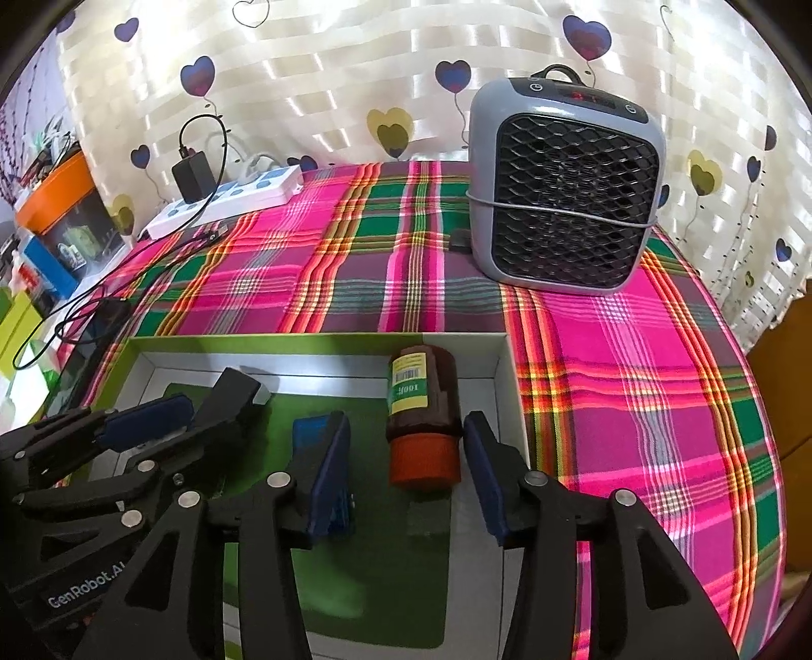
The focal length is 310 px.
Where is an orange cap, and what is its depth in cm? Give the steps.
Location: (424, 461)
Edge pixels: (389, 464), (459, 460)
Apparent size = √((459 - 389)² + (464 - 460)²) = 70 px
Physical size ≈ 2.5 cm
Distance = focal length · physical size / apparent size = 310 · 2.5 / 70 = 11.1 cm
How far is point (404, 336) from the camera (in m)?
0.13
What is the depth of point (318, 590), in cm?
9.6
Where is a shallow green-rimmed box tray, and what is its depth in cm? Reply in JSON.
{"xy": [370, 599], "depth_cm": 9.3}
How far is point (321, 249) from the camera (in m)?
0.25
